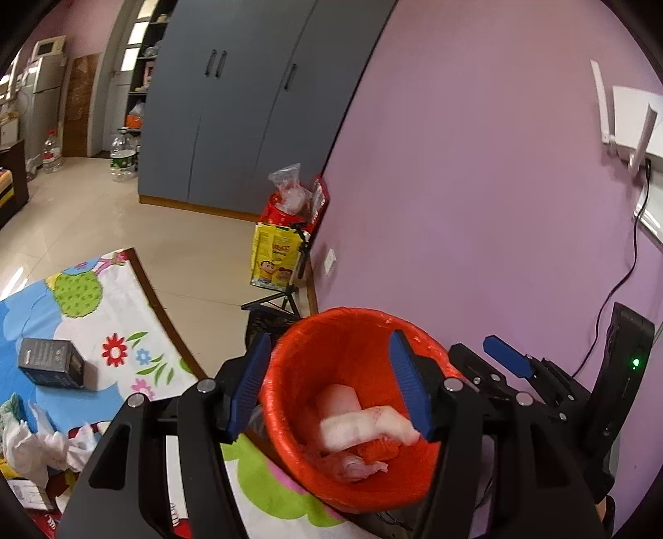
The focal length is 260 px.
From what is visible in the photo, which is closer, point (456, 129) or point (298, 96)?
point (456, 129)

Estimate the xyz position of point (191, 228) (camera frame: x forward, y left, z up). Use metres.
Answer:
(1.356, 0.830, 0.265)

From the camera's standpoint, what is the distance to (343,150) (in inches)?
47.60

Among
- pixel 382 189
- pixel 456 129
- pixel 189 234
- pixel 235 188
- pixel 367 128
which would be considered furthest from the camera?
pixel 235 188

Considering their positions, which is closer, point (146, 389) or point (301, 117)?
point (146, 389)

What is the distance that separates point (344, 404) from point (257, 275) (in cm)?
89.0

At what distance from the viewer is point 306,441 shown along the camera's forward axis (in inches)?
14.27

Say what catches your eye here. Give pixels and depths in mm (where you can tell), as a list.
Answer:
- dark box [50, 367]
- orange-lined trash bin [315, 353]: 315 mm
- white packet [361, 427]: 334 mm
- cartoon tablecloth [104, 307]
- tripod [287, 294]: 1086 mm

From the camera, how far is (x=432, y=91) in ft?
1.74

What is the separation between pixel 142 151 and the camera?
3.700 ft

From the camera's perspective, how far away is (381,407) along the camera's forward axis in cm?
36.6

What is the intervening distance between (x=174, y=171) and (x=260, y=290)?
3.134ft

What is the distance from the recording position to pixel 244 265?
129.2 centimetres

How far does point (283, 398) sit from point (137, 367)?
164mm

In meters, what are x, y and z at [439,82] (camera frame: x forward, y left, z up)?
(0.502, -0.296, 0.517)

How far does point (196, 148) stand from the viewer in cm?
122.6

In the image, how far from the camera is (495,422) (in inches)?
2.35

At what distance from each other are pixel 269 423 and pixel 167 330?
0.17m
